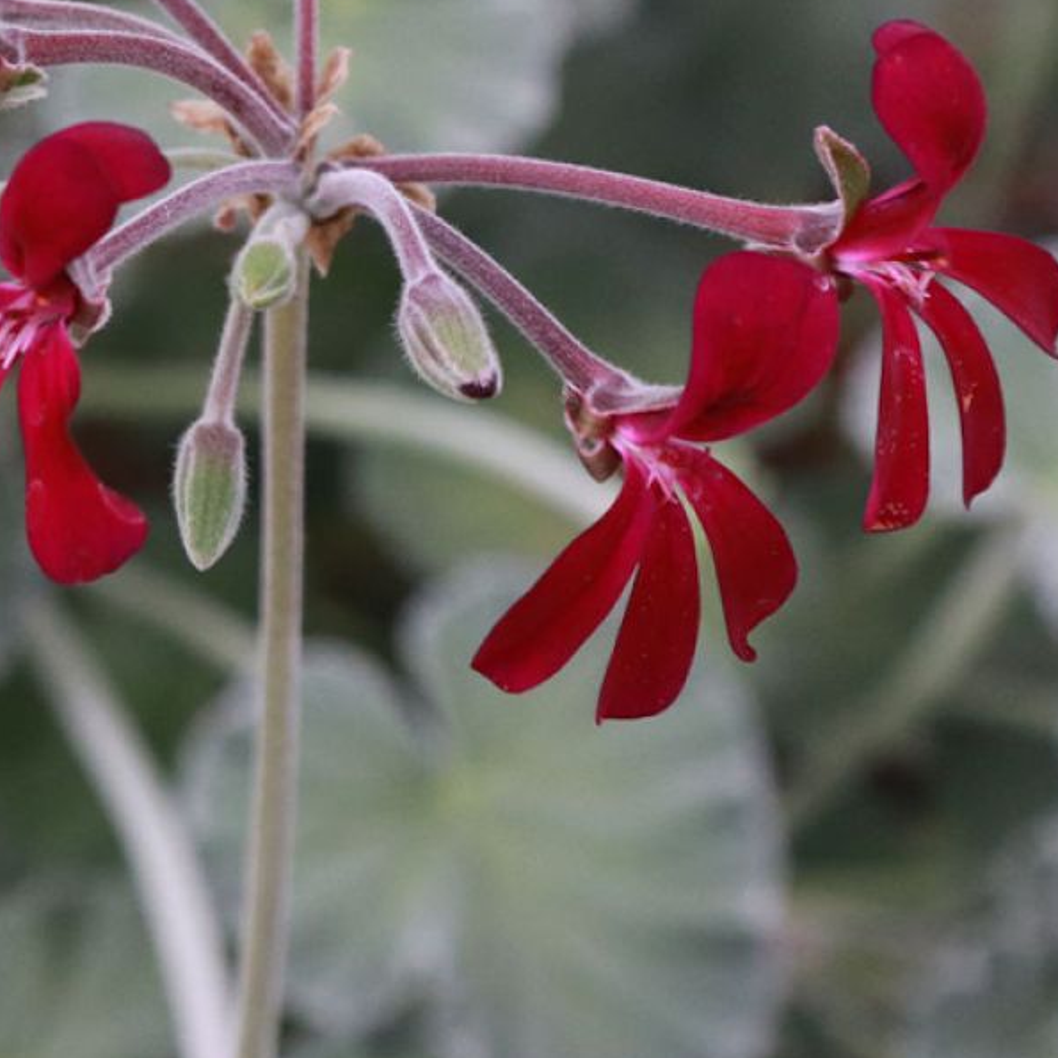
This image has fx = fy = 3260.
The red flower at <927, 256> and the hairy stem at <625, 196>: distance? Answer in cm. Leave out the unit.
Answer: 1.7
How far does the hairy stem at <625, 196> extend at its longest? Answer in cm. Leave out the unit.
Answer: 2.5
